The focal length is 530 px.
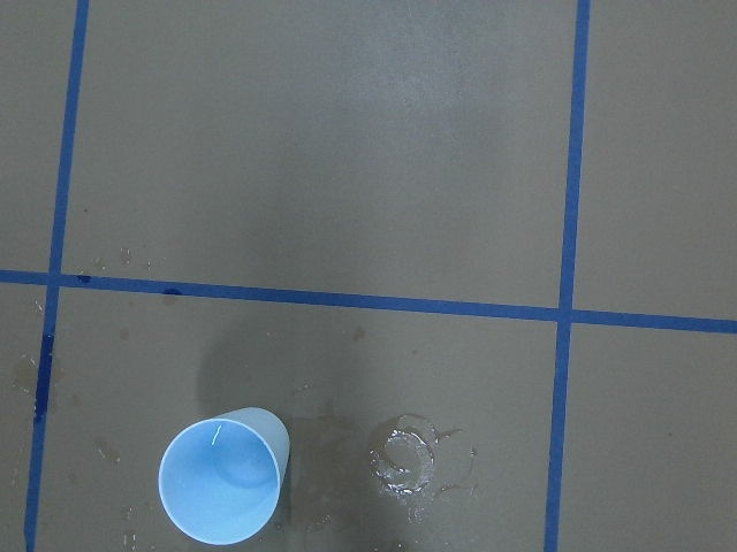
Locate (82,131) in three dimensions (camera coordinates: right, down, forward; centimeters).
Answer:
(-22.8, -11.4, 42.3)

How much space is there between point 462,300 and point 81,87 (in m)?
0.346

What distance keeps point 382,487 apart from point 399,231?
0.195 meters

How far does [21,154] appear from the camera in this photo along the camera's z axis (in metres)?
0.424

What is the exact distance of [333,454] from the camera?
1.333 ft

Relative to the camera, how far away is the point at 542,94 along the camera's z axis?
406 millimetres

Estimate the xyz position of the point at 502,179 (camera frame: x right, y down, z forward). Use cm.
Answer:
(10.2, -7.2, 40.6)

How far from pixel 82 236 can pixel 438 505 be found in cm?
34.7

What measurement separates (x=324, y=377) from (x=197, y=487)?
0.379 ft

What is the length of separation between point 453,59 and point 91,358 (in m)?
0.366

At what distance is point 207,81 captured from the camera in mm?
419

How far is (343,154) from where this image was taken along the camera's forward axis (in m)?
0.412

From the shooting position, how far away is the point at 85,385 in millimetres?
416

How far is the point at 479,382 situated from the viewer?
1.318ft

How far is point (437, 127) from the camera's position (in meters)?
0.409

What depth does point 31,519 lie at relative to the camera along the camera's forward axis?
0.415m

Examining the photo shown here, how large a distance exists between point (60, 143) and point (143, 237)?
0.103 m

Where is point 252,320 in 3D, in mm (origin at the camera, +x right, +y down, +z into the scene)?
(-90, 36, 412)
